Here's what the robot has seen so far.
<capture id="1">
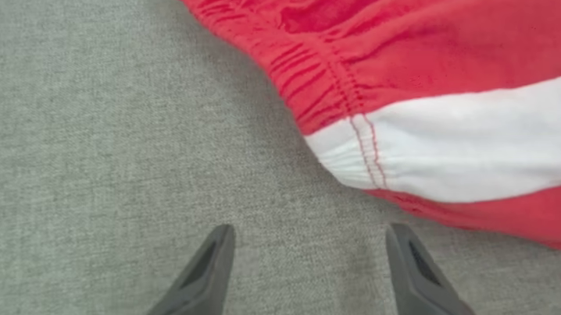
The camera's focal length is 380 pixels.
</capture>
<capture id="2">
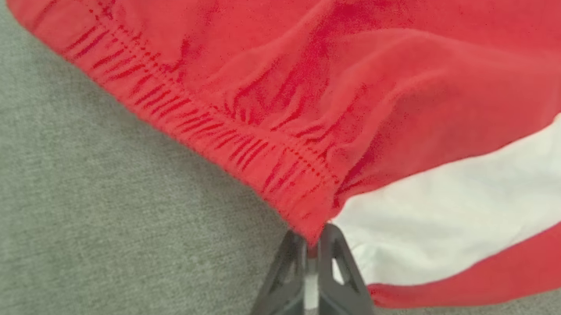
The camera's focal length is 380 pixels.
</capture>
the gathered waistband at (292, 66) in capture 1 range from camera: 0.105 m
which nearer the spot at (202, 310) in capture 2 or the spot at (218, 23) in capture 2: The spot at (202, 310) in capture 2
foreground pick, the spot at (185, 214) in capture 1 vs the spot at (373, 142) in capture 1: The spot at (373, 142) in capture 1
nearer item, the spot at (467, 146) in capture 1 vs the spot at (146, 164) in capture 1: The spot at (467, 146) in capture 1
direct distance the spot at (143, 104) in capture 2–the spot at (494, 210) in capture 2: 0.132 m
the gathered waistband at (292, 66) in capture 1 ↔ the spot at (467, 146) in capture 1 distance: 0.050 m
